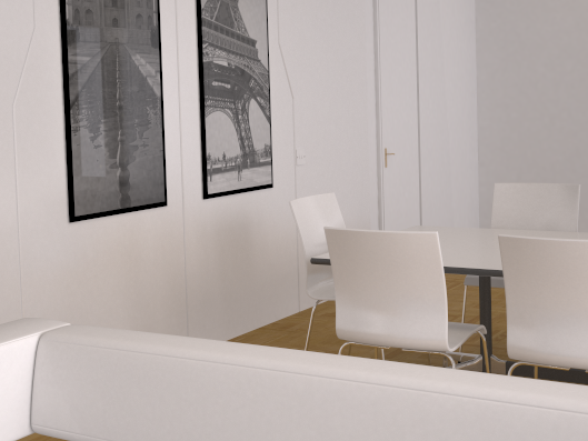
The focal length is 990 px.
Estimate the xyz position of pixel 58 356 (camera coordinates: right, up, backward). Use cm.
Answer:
(-60, -34, -248)

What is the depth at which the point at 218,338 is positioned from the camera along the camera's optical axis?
5914mm

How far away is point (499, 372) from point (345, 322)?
3.52ft

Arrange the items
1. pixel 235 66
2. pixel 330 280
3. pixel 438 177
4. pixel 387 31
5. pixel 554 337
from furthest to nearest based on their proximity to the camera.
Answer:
pixel 438 177
pixel 387 31
pixel 235 66
pixel 330 280
pixel 554 337

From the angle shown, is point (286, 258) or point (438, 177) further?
point (438, 177)

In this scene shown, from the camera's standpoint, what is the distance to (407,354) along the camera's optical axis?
5592mm

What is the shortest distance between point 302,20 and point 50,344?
4.55m

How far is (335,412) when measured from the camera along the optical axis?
209 centimetres

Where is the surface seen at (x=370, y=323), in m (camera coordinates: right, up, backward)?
(0.30, -0.41, -3.95)

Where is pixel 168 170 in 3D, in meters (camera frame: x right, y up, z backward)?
(-0.70, 0.28, -5.42)

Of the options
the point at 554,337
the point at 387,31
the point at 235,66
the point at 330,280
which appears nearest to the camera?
the point at 554,337

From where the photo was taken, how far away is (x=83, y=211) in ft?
15.7

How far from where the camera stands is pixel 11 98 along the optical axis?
4369 millimetres

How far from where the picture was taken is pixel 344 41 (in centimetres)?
722

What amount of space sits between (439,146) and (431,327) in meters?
5.69

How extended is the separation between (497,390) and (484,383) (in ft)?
0.14

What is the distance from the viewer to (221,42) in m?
5.79

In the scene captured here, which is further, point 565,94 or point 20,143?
point 565,94

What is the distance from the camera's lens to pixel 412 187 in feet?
28.8

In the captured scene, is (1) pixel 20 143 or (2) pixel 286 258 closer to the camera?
(1) pixel 20 143

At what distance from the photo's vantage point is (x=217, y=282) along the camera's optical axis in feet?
19.3

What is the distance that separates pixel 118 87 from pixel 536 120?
5.96m

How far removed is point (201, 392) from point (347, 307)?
1805mm
